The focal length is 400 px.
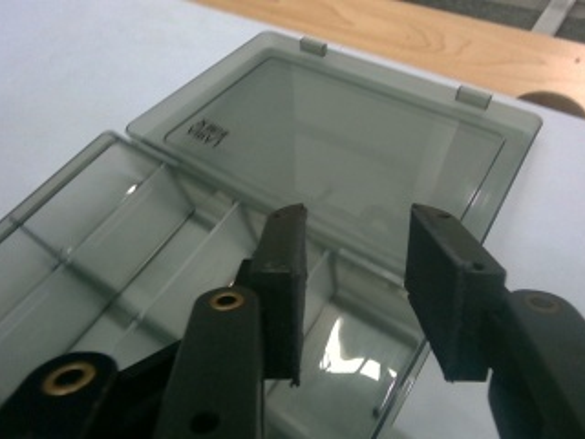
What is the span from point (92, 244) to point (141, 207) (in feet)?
0.091

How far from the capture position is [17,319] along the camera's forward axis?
0.173 metres

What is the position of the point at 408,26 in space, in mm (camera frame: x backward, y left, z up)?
(-329, -99, 164)

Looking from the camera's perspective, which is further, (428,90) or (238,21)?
(238,21)

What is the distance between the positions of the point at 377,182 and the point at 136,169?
0.145m

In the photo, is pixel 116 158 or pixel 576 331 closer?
pixel 576 331

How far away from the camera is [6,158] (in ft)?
0.955

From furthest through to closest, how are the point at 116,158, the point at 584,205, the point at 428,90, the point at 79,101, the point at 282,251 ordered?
the point at 79,101 → the point at 428,90 → the point at 116,158 → the point at 584,205 → the point at 282,251

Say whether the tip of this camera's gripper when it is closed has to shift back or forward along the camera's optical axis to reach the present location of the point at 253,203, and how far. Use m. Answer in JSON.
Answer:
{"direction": "forward", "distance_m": 0.070}

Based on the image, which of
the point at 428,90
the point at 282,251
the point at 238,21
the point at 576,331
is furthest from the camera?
the point at 238,21

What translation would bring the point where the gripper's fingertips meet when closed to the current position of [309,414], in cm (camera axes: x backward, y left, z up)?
(-5.7, 0.9, -7.6)

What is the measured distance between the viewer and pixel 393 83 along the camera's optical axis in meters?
0.267

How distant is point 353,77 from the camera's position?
276mm

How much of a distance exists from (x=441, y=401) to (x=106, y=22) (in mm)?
397

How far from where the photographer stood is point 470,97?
9.64 inches

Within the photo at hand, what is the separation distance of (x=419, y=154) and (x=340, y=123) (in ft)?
0.181

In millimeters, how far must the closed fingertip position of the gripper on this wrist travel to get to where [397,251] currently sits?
98

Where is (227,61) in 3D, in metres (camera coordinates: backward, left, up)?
(-0.309, 0.049, 0.121)

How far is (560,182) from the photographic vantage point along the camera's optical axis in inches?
8.12

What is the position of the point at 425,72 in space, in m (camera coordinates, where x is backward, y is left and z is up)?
(-0.268, -0.092, 0.102)

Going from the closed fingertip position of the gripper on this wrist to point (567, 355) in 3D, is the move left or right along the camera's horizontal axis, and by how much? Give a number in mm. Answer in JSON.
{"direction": "right", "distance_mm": 24}

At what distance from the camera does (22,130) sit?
303 millimetres

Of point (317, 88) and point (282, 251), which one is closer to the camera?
point (282, 251)

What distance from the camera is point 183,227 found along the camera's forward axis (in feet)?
0.755

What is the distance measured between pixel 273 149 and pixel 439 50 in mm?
167

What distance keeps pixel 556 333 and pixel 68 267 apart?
0.184 meters

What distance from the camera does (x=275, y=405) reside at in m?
0.173
